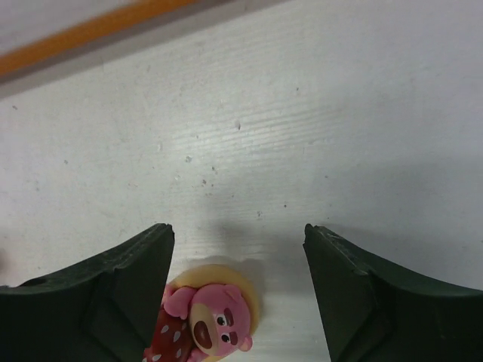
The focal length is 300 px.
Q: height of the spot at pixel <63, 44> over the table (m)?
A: 0.022 m.
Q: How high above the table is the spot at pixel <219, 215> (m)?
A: 0.000 m.
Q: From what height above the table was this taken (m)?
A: 0.167 m.
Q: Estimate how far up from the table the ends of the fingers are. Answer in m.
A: 0.025 m.
